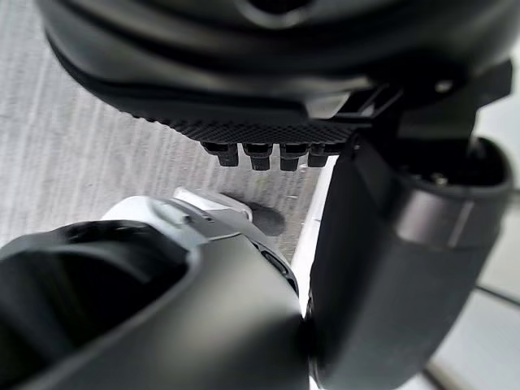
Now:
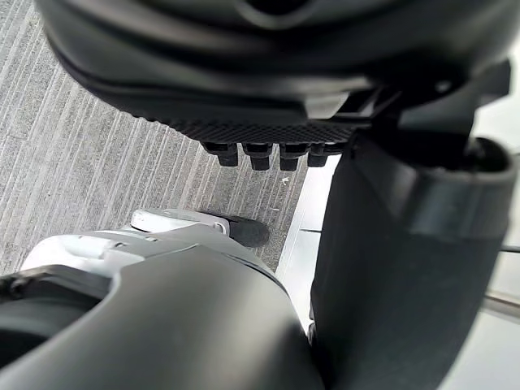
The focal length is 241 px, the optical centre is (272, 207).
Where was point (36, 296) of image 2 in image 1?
on the gripper
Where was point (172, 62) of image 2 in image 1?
on the gripper
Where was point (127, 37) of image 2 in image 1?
on the gripper
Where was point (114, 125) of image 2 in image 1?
hidden
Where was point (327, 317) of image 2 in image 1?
on the gripper
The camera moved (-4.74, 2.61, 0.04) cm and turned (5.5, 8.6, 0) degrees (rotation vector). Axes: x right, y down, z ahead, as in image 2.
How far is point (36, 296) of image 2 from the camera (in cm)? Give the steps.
Match in image 1: it moves with the camera, so can't triangulate
Estimated depth ≈ 6.2 cm
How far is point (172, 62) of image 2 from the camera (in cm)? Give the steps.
Match in image 1: it moves with the camera, so can't triangulate
Estimated depth ≈ 4.7 cm
